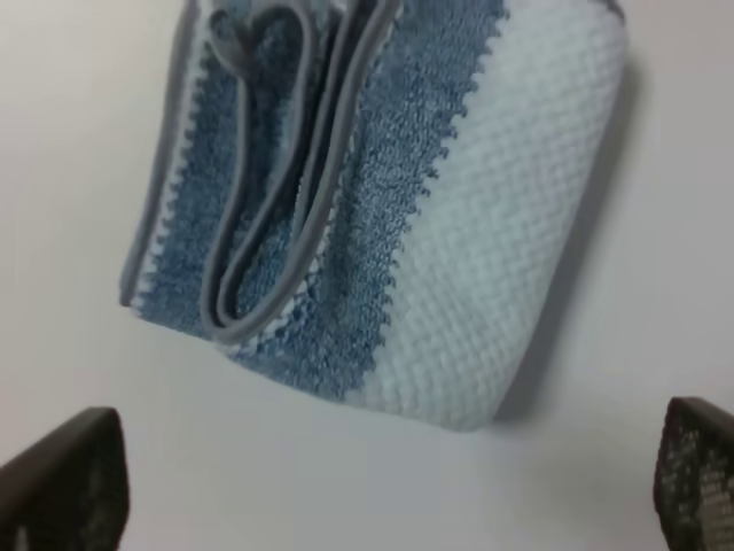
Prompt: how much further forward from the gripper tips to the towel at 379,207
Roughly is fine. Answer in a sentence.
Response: The forward distance from the fingertips along the tool axis to the towel at 379,207 is 0.17m.

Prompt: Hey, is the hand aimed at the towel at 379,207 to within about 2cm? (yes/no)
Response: Yes.

